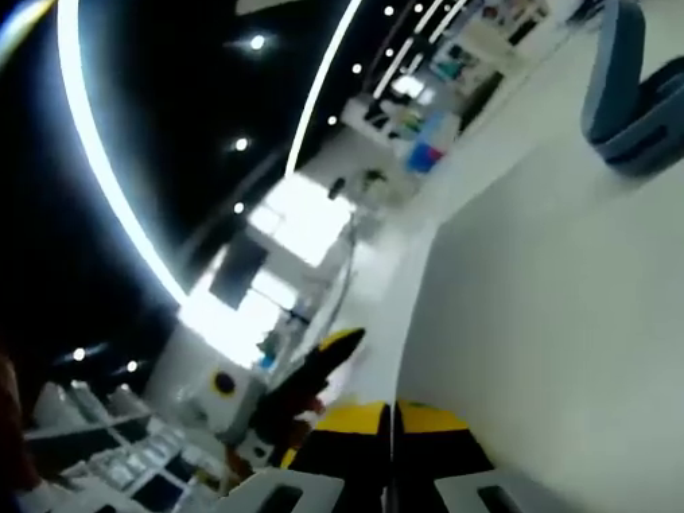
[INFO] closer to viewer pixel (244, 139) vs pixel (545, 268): pixel (545, 268)
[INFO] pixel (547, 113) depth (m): 0.178
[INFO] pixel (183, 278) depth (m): 4.155
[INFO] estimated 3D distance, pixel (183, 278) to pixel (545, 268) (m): 4.878
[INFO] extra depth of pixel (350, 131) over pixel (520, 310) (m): 5.752
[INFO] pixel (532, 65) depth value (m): 0.307
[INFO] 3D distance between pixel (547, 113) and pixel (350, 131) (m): 6.252
